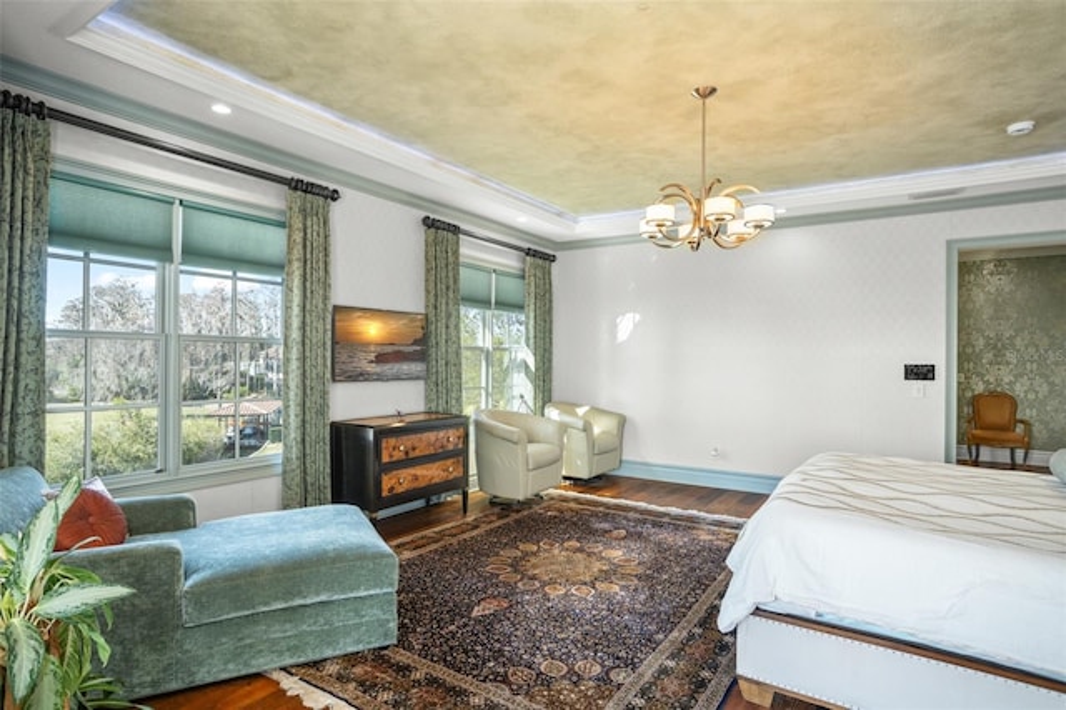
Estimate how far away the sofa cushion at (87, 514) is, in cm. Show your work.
Edges: (94, 477), (94, 547)
Real size ≈ 28.1 cm
Size in pixels = 547 - 477 = 70 px
Focal length ≈ 580 px
Depth = focal length * real size / size in pixels = 580 * 28.1 / 70 = 232.8 cm
